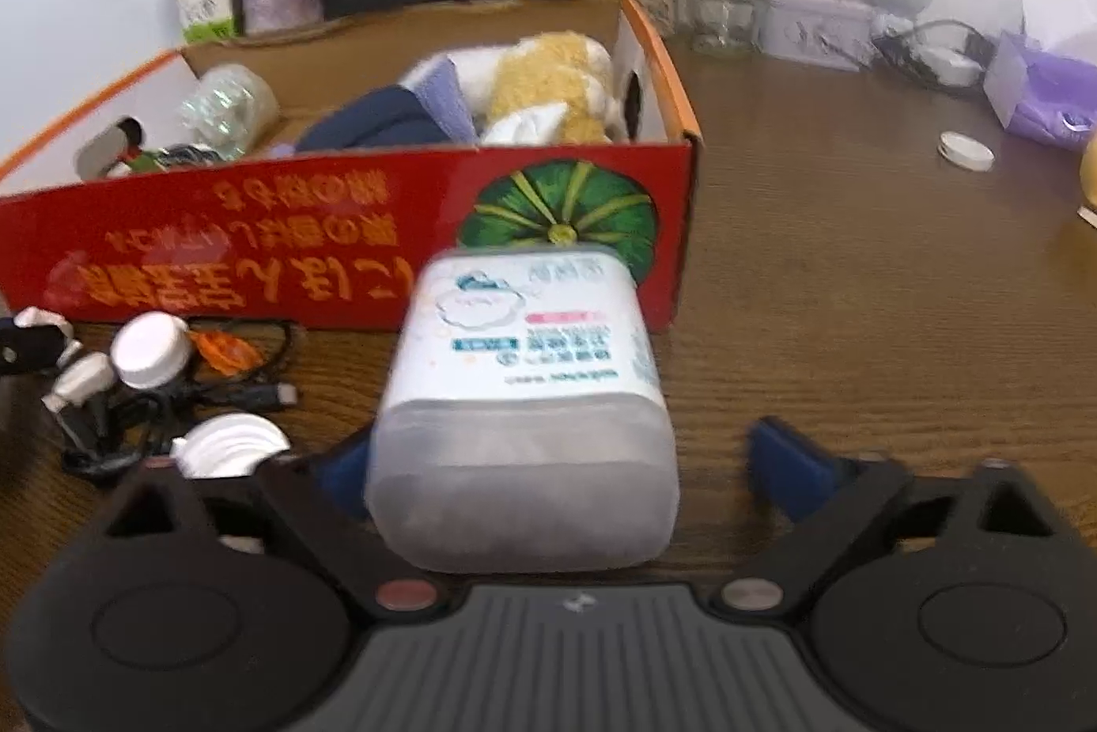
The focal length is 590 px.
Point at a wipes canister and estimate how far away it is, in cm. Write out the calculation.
Position in the image: (522, 400)
Opposite edges: (377, 414), (666, 408)
Apparent size = sqrt((666 - 377)^2 + (414 - 408)^2) = 289 px
Physical size: about 6.2 cm
Depth = focal length * physical size / apparent size = 590 * 6.2 / 289 = 12.7 cm
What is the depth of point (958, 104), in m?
0.436
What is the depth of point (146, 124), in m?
0.298
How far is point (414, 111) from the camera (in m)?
0.258
